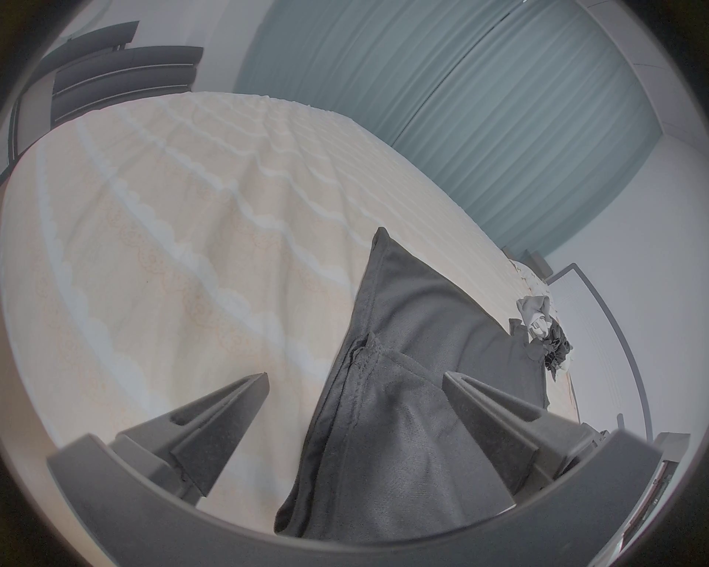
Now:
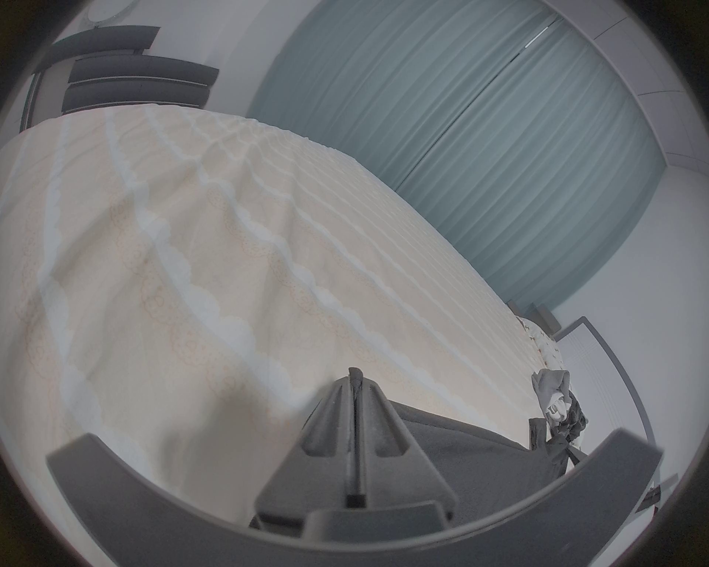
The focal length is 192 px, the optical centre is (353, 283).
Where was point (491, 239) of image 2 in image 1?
[485, 188]
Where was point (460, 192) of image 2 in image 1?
[454, 144]
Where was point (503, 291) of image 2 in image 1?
[498, 237]
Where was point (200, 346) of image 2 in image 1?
[324, 221]
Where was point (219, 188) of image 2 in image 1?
[293, 155]
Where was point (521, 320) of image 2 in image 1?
[513, 262]
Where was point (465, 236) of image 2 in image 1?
[460, 185]
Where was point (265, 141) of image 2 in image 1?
[288, 116]
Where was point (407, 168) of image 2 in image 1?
[401, 123]
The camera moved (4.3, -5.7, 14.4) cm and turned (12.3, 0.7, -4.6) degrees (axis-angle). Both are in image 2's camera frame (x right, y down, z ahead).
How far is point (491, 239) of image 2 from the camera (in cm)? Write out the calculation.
Same point in image 1: (485, 188)
Lens distortion: too large to triangulate
Depth ≈ 125.3 cm
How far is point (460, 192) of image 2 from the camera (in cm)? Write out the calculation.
Same point in image 1: (454, 144)
Lens distortion: too large to triangulate
Depth ≈ 119.6 cm
